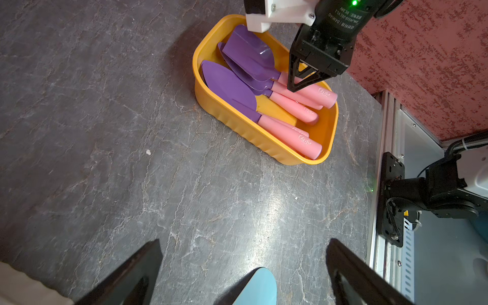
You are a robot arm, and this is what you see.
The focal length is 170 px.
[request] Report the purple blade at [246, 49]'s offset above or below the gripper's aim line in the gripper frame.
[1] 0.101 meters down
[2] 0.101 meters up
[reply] [2] 0.101 meters up
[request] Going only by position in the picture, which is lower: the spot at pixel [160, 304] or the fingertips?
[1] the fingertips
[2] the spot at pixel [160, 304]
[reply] [2] the spot at pixel [160, 304]
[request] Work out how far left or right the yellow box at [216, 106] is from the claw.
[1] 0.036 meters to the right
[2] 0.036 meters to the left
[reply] [2] 0.036 meters to the left
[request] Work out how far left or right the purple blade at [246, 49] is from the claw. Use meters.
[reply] 0.008 meters to the right
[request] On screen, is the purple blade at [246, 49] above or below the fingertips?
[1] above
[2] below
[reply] [1] above
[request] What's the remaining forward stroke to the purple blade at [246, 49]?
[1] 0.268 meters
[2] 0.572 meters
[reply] [1] 0.268 meters
